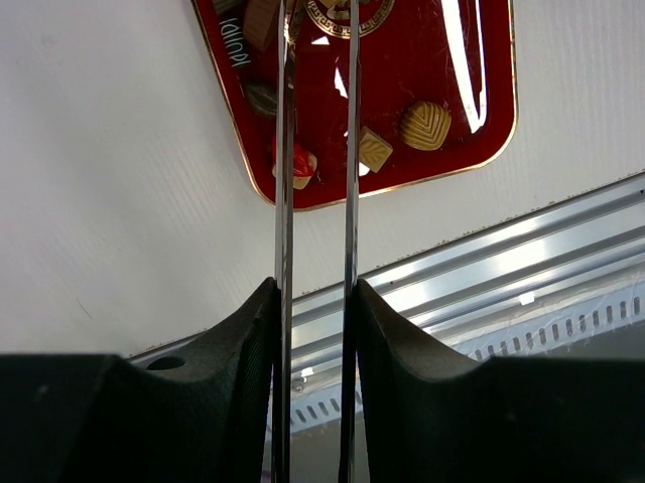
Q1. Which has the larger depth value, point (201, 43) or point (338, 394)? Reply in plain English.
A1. Probably point (338, 394).

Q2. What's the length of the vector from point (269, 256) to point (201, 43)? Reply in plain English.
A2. Looks like 14.4 cm.

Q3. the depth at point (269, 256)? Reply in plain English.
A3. That's 29.0 cm.

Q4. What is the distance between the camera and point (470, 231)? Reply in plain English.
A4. That's 28.8 cm.

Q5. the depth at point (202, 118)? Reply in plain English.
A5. Approximately 24.9 cm.

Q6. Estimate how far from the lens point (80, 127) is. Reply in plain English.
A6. Roughly 24.9 cm.

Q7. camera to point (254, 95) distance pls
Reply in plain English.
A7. About 23.5 cm from the camera.

